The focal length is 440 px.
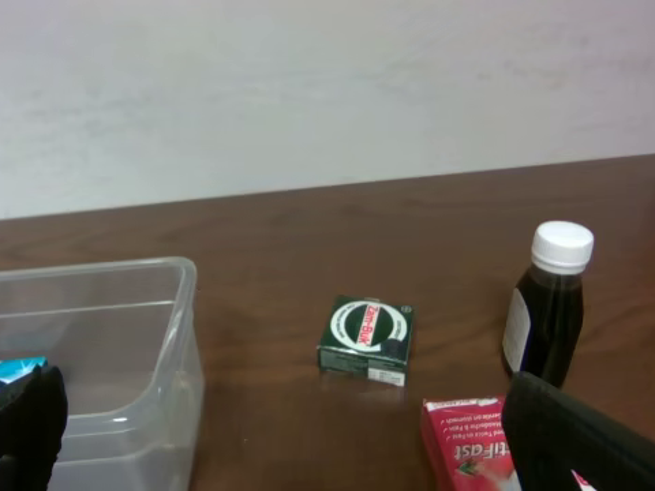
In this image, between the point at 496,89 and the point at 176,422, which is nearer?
the point at 176,422

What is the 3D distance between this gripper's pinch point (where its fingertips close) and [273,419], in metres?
0.214

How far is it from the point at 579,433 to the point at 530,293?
22.2cm

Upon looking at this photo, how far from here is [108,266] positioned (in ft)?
0.911

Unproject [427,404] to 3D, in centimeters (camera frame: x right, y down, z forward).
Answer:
(5.7, 9.1, 26.1)

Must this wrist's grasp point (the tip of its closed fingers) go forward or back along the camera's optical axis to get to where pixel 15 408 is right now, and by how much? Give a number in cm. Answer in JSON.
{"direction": "back", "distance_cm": 2.2}

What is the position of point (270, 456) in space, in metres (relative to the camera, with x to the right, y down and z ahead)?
(-0.035, 0.129, 0.268)

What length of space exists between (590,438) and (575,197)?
0.545m

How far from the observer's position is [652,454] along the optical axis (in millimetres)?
67

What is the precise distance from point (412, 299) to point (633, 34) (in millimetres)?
458

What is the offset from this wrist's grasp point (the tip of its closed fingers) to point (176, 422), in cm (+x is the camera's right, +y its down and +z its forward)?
(-6.7, 5.6, 12.5)

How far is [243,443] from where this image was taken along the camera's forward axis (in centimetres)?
27.6

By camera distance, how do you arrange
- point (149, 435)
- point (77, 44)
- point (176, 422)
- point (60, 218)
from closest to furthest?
point (149, 435), point (176, 422), point (77, 44), point (60, 218)

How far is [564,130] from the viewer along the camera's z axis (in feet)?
2.034

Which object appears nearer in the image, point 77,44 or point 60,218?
point 77,44

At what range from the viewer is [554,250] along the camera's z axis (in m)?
0.265

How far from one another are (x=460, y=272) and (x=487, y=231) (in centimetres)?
8.6

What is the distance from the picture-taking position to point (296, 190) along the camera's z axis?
0.606 metres

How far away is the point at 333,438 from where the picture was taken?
0.913 feet

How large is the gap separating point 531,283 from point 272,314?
0.203 metres

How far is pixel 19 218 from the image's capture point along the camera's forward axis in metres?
0.574

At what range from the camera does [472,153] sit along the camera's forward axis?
0.619 meters

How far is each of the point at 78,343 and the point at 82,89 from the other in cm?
34.6

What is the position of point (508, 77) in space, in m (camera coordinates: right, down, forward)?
(0.224, -0.210, 0.573)

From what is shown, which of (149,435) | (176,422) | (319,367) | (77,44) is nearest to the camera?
(149,435)

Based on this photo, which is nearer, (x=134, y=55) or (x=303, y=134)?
(x=134, y=55)

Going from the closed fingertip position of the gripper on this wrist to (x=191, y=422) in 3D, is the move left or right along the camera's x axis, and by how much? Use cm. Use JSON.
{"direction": "left", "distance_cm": 7.2}
